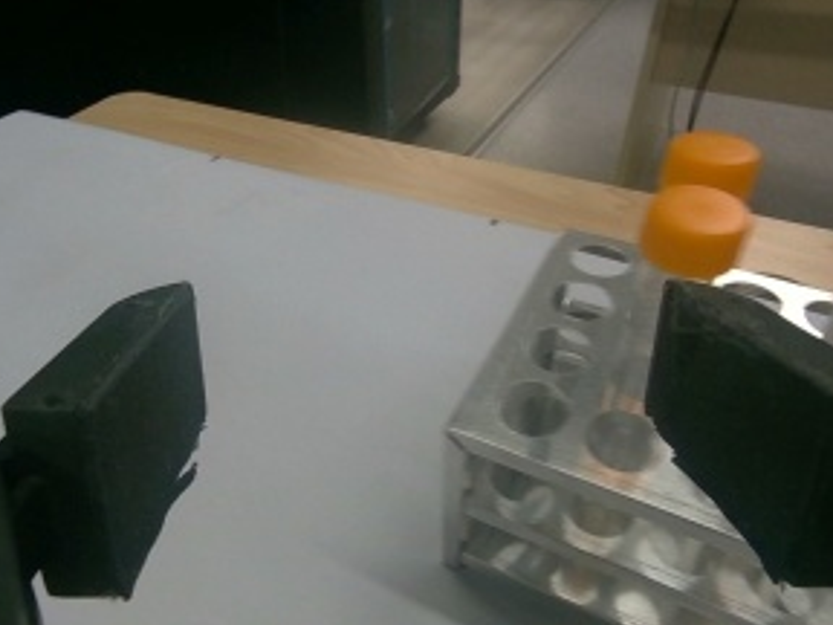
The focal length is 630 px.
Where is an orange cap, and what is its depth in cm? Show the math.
Location: (698, 218)
Opposite edges: (649, 216), (739, 247)
Apparent span = √((739 − 649)² + (247 − 216)²) = 95 px
Real span ≈ 1.9 cm
Depth = focal length × real span / apparent span = 630 × 1.9 / 95 = 12.6 cm
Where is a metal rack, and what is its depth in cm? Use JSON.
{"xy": [579, 516], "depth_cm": 16.3}
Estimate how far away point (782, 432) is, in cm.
7.6
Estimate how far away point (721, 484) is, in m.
0.09
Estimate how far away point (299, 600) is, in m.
0.20
